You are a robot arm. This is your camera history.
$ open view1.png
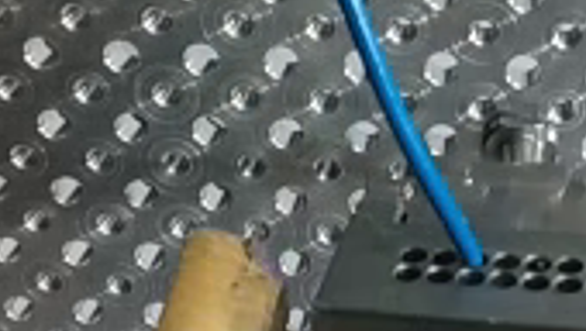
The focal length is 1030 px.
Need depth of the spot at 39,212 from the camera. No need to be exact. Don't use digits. Three hundred seven millimetres
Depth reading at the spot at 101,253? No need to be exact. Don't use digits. Three hundred ten millimetres
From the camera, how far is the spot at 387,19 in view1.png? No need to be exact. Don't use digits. Two hundred fifty-seven millimetres
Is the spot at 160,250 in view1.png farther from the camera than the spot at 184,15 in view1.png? Yes
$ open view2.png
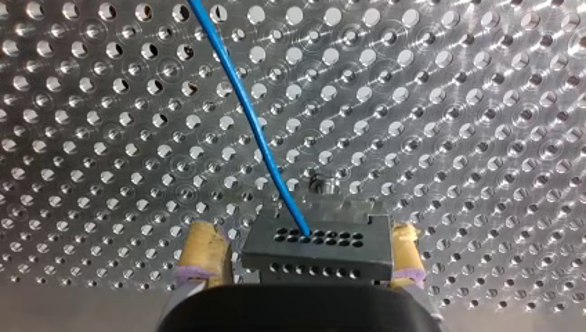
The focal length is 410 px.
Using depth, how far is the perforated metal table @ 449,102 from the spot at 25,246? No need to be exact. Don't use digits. Three hundred twelve millimetres
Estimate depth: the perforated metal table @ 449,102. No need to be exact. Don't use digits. Two hundred forty-three millimetres
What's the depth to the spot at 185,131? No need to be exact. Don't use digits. Two hundred sixty-one millimetres
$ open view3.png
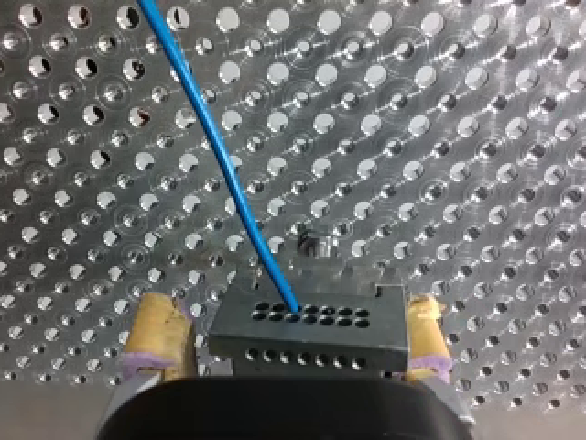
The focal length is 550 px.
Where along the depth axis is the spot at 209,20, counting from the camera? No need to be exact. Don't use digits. Two hundred twenty-six millimetres
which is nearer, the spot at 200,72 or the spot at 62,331 The spot at 200,72
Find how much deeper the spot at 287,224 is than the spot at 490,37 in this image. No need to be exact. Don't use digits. Forty-one millimetres
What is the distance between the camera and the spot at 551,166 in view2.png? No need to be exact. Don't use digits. Two hundred fifty-seven millimetres
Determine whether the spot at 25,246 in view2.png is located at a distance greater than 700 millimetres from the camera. No
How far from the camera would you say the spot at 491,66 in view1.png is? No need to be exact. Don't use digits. Two hundred fifty-eight millimetres
